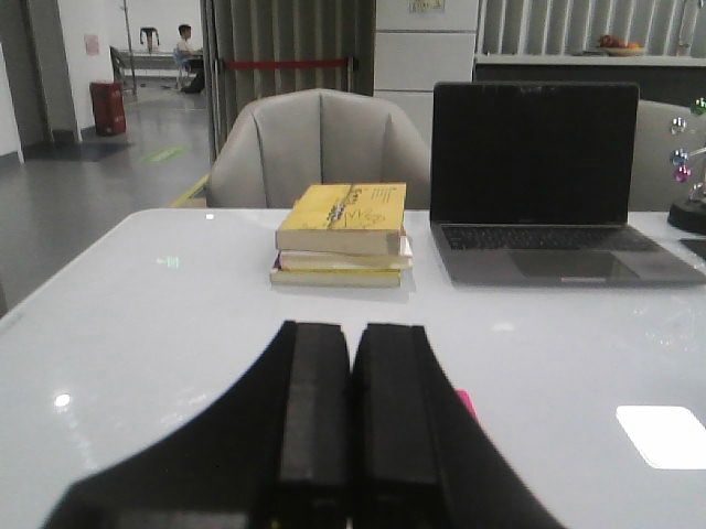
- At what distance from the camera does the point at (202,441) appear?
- 7.5 cm
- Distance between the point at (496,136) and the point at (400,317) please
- 37.6 cm
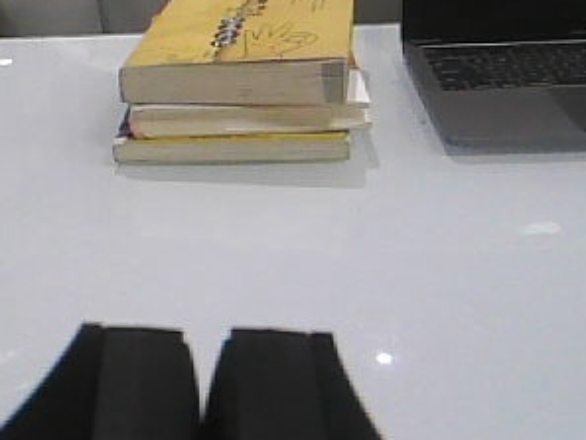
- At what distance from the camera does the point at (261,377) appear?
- 10.2 cm
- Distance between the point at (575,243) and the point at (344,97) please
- 16.8 cm
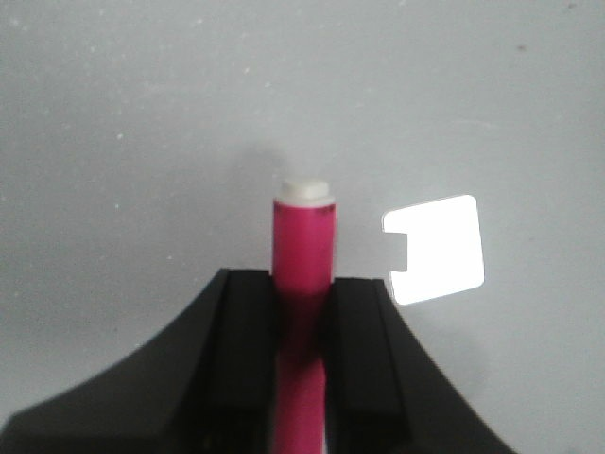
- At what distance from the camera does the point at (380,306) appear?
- 10.1 cm
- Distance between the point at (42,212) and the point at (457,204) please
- 11.3 cm
